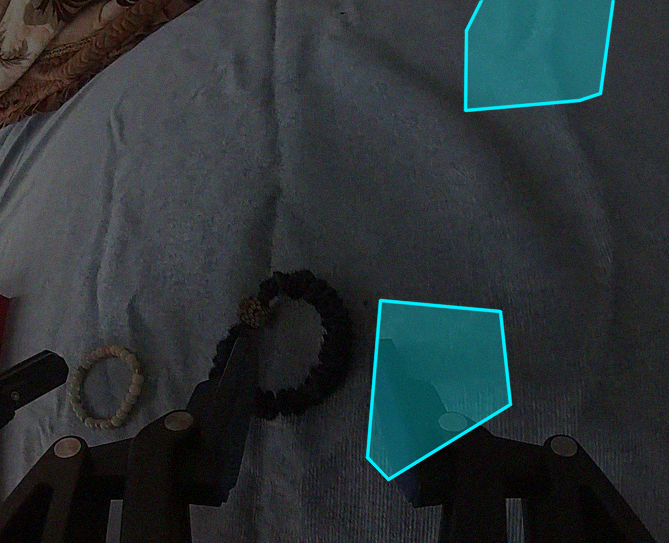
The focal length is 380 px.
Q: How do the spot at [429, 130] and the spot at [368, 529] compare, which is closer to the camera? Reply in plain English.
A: Of the spot at [429, 130] and the spot at [368, 529], the one in front from the camera's view is the spot at [368, 529].
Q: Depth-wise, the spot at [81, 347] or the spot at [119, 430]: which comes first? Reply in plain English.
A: Out of the spot at [81, 347] and the spot at [119, 430], closest to the camera is the spot at [119, 430].
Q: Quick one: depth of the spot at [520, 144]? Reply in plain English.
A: The distance between the lens and the spot at [520, 144] is 13.1 cm.
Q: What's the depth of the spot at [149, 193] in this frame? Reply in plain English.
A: The spot at [149, 193] sits 22.1 cm from the camera.
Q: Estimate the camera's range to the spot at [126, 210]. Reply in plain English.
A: The distance between the lens and the spot at [126, 210] is 22.5 cm.
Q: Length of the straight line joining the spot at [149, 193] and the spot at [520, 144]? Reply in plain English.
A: Between the spot at [149, 193] and the spot at [520, 144], the distance is 21.4 cm.
